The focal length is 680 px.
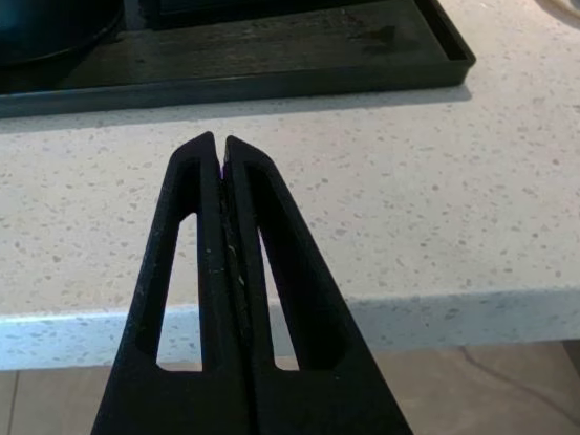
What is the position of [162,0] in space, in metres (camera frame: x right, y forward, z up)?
(-0.081, 0.425, 0.139)

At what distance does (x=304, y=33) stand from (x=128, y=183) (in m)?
0.17

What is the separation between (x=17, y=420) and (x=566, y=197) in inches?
40.10

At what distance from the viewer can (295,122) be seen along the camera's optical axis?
0.37m

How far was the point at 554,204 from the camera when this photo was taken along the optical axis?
345 millimetres

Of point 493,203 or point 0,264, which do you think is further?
point 493,203

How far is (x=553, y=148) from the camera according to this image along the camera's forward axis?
0.37 meters

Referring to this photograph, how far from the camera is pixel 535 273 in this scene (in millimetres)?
316

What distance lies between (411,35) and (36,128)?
0.757 feet

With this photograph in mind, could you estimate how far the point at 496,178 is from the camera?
0.36 metres

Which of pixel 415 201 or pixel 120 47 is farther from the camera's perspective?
pixel 120 47

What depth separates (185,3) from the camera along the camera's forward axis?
43.4 cm

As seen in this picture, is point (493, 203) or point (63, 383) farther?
point (63, 383)

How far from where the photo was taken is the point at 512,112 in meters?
0.39

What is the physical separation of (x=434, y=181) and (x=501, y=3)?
177mm

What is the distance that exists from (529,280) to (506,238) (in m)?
0.03

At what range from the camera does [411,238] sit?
327 millimetres

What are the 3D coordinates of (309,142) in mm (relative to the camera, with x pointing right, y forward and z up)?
(9, 365, 40)

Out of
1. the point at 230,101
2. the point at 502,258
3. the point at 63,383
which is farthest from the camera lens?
the point at 63,383

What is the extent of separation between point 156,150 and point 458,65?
171 millimetres

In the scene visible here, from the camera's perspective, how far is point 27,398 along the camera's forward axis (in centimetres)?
112.7

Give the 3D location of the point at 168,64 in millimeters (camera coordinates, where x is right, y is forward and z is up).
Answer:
(-72, 396, 91)

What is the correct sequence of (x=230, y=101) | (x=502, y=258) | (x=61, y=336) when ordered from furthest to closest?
(x=230, y=101)
(x=502, y=258)
(x=61, y=336)
